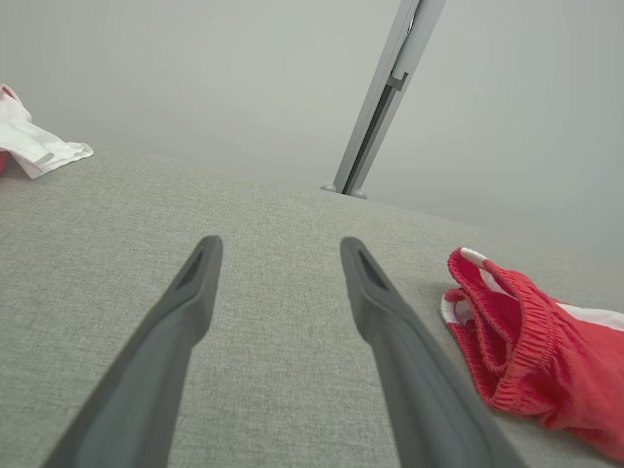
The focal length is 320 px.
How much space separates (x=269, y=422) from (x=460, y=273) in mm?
172

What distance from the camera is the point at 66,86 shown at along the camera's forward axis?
1.828 ft

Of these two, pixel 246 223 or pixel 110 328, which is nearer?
pixel 110 328

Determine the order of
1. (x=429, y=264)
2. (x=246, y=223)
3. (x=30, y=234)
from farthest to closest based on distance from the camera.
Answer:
(x=429, y=264), (x=246, y=223), (x=30, y=234)

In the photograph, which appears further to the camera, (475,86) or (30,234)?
(475,86)

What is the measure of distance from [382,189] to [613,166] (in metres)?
0.55

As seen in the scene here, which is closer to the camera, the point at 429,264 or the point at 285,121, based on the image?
the point at 429,264

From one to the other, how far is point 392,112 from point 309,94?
179mm

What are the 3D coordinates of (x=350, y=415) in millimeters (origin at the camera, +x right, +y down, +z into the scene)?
(21, 102, 182)

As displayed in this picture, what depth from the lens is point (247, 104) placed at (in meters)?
0.61

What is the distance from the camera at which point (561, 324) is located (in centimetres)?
20.2

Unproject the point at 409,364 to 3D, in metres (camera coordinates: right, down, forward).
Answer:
(0.020, 0.027, 0.067)

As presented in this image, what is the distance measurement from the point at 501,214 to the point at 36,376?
91.9cm

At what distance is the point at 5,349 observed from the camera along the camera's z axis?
15.3 centimetres

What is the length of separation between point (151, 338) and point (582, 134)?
3.052ft

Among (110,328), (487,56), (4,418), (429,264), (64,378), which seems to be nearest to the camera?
(4,418)

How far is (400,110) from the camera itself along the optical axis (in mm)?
657

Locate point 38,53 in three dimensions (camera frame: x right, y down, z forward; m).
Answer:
(-0.499, -0.331, 0.520)

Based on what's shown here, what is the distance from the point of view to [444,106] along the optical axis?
2.156 ft

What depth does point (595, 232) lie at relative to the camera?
0.86 metres

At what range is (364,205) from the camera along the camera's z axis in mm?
419

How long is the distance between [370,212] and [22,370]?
35.1 cm

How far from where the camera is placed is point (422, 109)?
0.66 m
